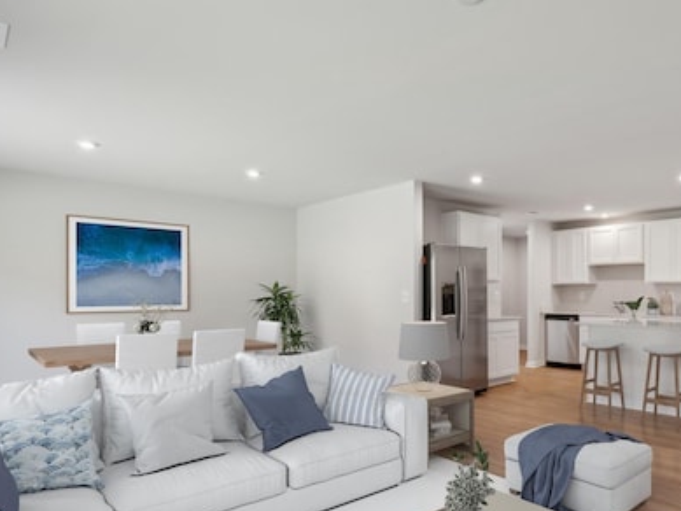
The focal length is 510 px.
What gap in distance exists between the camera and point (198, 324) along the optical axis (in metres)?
6.95

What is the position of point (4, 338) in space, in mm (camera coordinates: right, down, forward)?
(-3332, 874, 5821)

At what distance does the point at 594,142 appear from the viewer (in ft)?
13.1

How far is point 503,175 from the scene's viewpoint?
529 centimetres

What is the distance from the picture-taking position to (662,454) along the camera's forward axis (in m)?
3.56

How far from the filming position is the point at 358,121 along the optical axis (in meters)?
3.83

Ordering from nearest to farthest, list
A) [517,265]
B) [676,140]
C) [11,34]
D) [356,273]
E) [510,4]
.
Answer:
[510,4]
[11,34]
[676,140]
[356,273]
[517,265]

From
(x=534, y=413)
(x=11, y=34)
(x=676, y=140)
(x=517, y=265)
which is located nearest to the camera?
(x=11, y=34)

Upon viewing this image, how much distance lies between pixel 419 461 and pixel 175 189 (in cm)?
471

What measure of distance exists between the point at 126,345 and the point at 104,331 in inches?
61.8

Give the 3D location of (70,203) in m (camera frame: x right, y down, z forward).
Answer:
(-2.86, -0.53, 6.23)

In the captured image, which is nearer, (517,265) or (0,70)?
(0,70)

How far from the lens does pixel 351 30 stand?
100 inches

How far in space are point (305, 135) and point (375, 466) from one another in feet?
8.41

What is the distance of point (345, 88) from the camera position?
10.6 feet

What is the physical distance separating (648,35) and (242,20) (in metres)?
1.93

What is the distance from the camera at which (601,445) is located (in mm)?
2781

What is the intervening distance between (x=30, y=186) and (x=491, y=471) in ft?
17.9

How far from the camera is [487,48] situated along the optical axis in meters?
2.61

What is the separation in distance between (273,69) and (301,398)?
1938 mm

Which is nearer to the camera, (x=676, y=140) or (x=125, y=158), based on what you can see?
(x=676, y=140)

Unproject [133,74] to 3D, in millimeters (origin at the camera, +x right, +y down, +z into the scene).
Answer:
(-1132, -1017, 3236)

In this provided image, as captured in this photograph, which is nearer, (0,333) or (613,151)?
(613,151)
